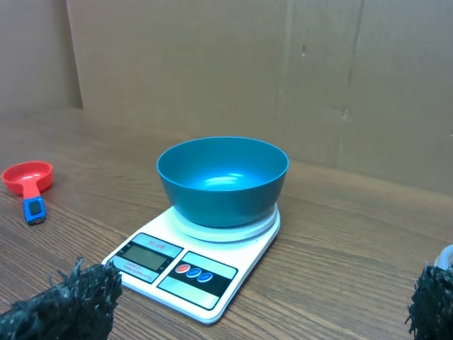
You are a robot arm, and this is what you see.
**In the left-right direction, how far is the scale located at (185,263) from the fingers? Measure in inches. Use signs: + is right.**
-3.7

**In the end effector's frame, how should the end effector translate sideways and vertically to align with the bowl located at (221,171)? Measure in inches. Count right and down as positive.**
(-3.1, 5.0)

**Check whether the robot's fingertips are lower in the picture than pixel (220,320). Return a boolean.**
false

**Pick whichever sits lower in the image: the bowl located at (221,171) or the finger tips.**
the finger tips

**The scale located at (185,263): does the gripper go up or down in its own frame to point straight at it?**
down

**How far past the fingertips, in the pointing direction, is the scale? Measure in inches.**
7.5

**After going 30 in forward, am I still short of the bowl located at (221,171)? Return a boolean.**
false

